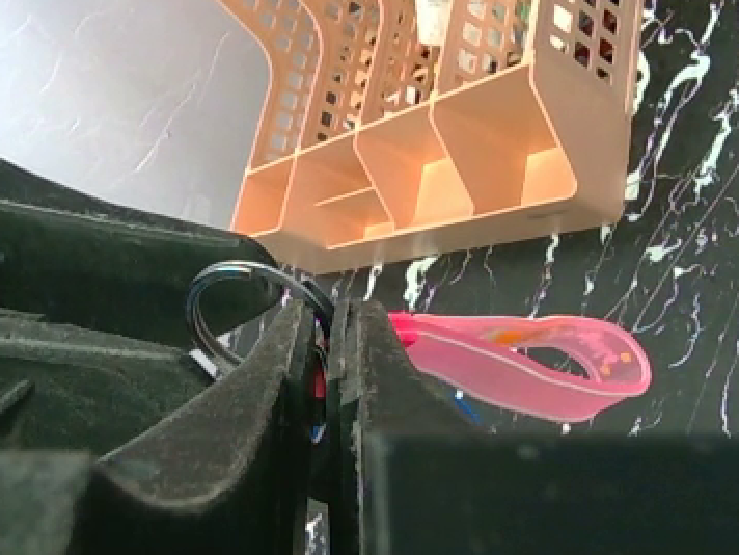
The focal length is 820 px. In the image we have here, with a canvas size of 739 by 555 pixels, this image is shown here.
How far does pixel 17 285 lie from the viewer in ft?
0.608

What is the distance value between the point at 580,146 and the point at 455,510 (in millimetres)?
440

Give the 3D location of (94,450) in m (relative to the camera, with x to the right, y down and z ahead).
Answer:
(-0.052, 0.032, 0.156)

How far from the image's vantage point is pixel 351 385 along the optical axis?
10.3cm

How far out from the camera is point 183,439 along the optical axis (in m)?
0.083

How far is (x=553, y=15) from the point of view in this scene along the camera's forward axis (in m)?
0.456

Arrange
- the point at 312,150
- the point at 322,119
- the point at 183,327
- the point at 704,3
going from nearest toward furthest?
the point at 183,327 → the point at 704,3 → the point at 312,150 → the point at 322,119

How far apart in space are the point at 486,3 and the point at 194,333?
0.427 meters

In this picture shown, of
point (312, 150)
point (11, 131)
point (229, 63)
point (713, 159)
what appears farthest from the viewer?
point (229, 63)

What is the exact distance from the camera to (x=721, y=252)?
0.412 metres

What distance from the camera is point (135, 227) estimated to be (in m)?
0.171

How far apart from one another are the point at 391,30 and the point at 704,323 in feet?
1.019

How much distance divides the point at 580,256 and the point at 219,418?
423 millimetres

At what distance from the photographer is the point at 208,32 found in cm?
77.7

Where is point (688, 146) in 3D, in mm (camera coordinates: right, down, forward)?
(177, -73, 448)

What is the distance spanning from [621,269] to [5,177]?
13.98 inches

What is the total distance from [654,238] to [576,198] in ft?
0.157

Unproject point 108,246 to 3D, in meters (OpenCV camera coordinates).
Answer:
(-0.055, -0.007, 0.173)

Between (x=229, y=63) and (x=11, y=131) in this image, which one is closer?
(x=11, y=131)

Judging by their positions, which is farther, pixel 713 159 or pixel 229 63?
pixel 229 63

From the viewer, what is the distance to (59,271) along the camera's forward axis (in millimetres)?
180

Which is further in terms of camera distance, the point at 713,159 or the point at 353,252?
the point at 353,252

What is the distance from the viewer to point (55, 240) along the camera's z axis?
0.176 metres
